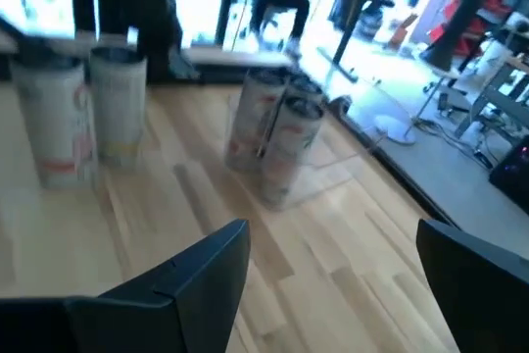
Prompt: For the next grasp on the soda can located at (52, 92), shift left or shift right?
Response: Left

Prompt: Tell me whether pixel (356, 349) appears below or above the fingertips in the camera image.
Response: Below

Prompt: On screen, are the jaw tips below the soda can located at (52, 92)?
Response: Yes

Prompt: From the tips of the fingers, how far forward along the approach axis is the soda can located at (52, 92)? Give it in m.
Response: ~0.215 metres

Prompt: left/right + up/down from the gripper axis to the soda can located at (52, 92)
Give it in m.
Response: 0.257 metres left / 0.025 metres up

